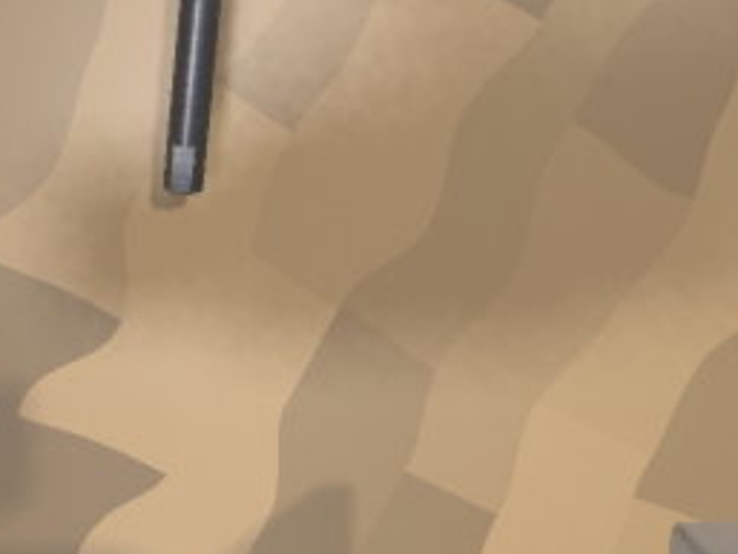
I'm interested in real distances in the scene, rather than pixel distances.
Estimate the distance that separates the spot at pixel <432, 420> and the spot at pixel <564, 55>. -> 8.9 cm.
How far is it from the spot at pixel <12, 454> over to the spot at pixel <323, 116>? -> 10.7 cm.
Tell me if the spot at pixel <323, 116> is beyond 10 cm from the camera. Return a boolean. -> True
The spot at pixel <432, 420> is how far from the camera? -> 23.9 cm.
